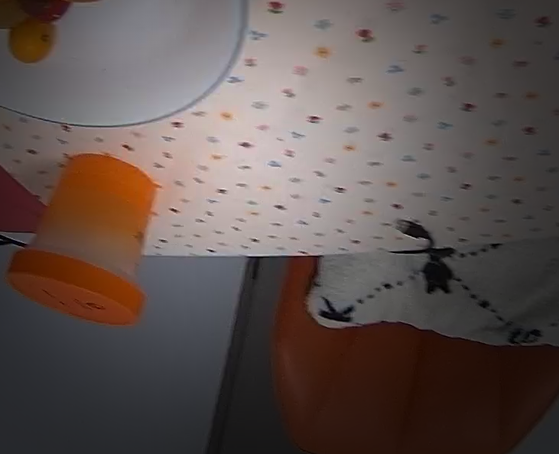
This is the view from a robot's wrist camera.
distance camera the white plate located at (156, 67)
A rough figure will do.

About 266 millimeters.

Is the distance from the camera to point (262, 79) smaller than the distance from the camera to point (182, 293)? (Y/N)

Y

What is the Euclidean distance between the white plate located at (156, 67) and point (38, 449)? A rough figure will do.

My estimate is 1097 millimeters.

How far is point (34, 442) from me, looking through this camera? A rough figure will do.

It's roughly 1078 millimeters from the lens.

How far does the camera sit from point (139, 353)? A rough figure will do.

The camera is 1426 millimeters from point (139, 353).

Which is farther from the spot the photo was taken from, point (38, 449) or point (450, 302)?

Point (38, 449) is the farther one.

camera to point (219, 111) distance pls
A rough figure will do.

It's roughly 332 millimeters from the lens.

